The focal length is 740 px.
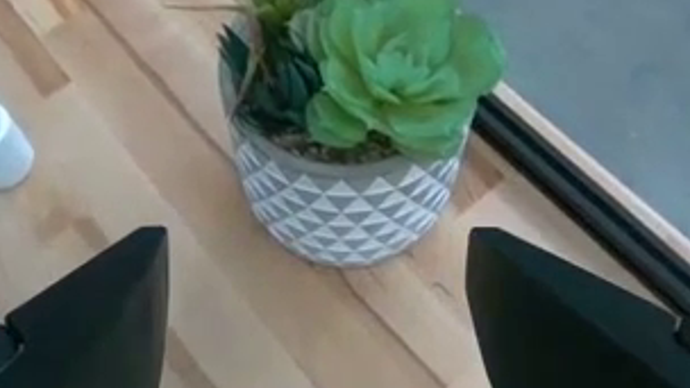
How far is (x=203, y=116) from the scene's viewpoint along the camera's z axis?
499 mm

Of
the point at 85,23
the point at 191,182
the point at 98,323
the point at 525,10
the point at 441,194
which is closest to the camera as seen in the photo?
the point at 98,323

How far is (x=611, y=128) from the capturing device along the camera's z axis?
1.480m

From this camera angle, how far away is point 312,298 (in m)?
0.447

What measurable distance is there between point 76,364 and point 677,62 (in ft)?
5.444

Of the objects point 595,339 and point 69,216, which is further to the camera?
point 69,216

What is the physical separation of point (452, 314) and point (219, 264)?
0.142 metres

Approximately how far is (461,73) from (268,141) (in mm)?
92

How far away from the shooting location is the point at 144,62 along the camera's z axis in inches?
20.39

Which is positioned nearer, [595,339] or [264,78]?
[595,339]

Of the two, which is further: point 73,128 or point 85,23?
point 85,23

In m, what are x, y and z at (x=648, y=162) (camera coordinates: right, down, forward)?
(0.559, -0.062, 1.448)

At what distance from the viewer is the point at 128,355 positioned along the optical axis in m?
0.084

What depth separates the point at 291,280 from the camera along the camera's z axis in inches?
17.77

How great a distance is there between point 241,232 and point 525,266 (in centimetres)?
38.1

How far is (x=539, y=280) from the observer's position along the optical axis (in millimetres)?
89

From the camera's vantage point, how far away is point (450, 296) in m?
0.448

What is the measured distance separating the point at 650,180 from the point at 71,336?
148.0 centimetres

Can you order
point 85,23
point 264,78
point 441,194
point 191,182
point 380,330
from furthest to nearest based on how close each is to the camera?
point 85,23 > point 191,182 > point 380,330 > point 441,194 > point 264,78

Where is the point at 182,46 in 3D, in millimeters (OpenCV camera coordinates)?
(-118, -107, 525)

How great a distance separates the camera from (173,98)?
1.656 feet

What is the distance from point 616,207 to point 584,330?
405 mm

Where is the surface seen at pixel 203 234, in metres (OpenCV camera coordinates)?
(-0.090, 0.025, 0.462)
